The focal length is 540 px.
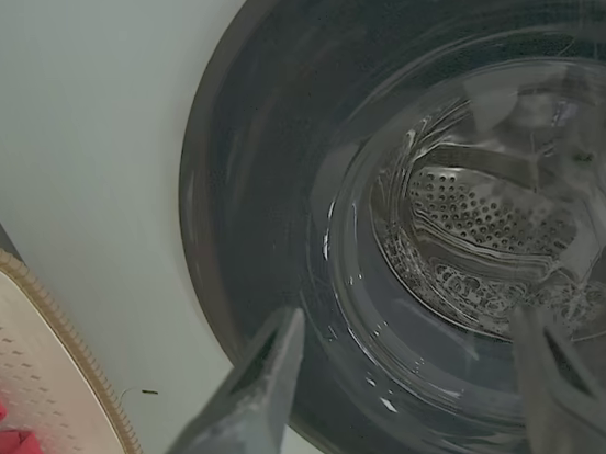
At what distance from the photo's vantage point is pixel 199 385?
0.53m

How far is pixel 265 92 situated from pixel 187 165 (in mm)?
75

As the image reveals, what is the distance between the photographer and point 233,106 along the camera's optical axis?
0.36m

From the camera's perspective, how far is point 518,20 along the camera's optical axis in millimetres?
301

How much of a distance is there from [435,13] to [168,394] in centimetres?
42.8

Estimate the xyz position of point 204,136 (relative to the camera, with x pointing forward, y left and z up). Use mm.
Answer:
(373, 61, 57)

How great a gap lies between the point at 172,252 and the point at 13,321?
0.411 ft

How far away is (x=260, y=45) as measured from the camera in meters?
0.34

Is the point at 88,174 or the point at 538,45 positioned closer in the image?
the point at 538,45

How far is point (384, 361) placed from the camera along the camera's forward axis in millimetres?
460

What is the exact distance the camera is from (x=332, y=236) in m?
0.41

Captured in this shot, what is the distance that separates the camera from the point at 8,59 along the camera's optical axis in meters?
0.44

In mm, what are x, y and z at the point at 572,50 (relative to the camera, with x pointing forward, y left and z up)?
(300, -154, 103)

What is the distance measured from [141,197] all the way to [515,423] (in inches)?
14.46

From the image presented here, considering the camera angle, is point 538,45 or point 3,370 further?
point 3,370

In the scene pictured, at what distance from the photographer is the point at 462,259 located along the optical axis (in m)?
0.42

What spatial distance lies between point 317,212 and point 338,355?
128mm

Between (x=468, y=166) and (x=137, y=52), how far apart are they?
238mm

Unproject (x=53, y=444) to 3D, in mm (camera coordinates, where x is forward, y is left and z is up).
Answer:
(472, 211, -186)

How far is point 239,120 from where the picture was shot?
14.36 inches

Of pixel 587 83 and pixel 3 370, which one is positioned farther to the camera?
pixel 3 370
